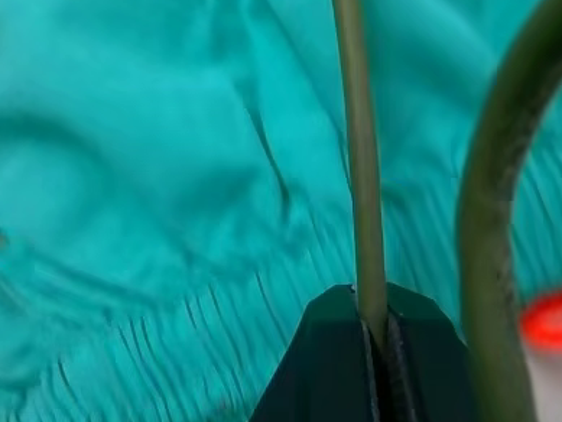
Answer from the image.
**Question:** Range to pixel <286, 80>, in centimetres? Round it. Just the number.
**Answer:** 11

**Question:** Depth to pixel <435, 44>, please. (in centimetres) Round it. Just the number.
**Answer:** 10

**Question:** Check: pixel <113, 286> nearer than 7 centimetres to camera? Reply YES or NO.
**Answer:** NO

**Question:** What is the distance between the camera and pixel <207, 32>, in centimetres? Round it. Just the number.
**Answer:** 11

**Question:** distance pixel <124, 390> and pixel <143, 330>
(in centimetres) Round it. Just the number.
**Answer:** 1

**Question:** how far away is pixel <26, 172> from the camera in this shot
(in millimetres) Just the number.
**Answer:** 116

